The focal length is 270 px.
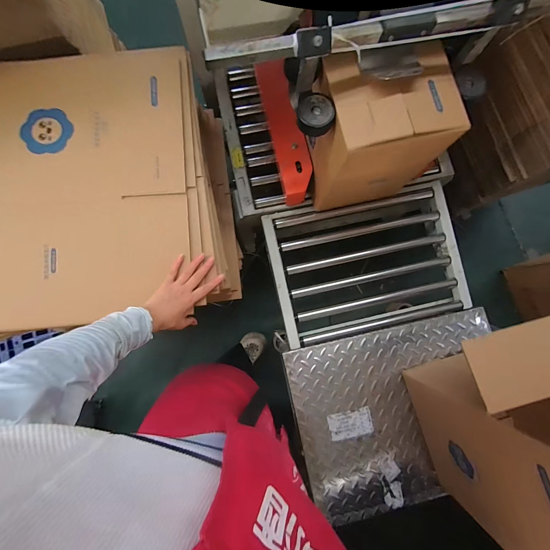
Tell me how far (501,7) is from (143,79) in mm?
709

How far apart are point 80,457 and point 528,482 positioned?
65.9 cm

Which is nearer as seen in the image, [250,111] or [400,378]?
[400,378]

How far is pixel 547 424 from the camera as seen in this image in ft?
1.98

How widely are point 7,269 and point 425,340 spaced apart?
1.16 metres

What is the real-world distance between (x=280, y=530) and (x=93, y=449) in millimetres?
160

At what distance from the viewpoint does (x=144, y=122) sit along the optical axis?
60.7cm

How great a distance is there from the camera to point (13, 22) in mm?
618

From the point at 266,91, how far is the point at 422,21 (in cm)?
44.9

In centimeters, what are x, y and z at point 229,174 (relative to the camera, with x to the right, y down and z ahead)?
(-14.9, -32.7, 87.9)

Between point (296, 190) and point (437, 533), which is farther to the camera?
point (437, 533)

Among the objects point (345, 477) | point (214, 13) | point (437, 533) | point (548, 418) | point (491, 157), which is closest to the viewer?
point (214, 13)

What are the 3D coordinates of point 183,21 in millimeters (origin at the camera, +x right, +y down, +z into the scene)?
(-261, -722, 768)

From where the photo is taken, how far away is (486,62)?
2.602ft

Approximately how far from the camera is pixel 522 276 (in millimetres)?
1383

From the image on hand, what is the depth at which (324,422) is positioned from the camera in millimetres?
805

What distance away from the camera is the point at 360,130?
53.2 cm

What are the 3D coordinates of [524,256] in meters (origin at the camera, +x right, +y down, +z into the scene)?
(1.386, -0.102, 1.503)

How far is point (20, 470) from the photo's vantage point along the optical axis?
0.17 metres

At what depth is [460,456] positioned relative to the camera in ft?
2.10

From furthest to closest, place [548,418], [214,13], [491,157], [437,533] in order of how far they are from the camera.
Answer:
[437,533], [491,157], [548,418], [214,13]

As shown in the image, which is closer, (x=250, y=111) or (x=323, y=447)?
(x=323, y=447)

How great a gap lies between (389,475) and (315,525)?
2.365 feet
